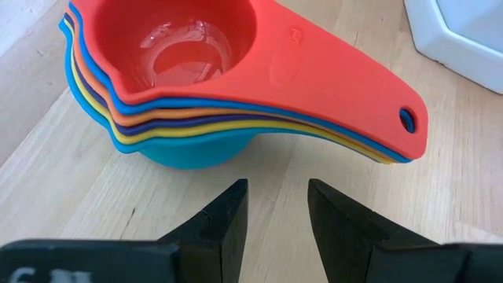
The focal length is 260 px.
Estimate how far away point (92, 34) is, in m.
0.081
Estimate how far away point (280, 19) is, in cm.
9.2
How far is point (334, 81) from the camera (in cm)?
9.1
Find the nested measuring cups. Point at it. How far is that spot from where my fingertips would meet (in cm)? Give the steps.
Where the fingertips would meet: at (277, 188), depth ≈ 11.0 cm
Nested measuring cups: at (235, 86), depth ≈ 8.0 cm
Ahead = object depth - fingertip depth = 8.0 - 11.0 = -3.0 cm
Right of the fingertips ≈ -1.6 cm
Down from the fingertips ≈ -3.7 cm
Distance = √(ahead² + right² + down²) = √((-3.0)² + (-1.6)² + (-3.7)²) = 5.0 cm
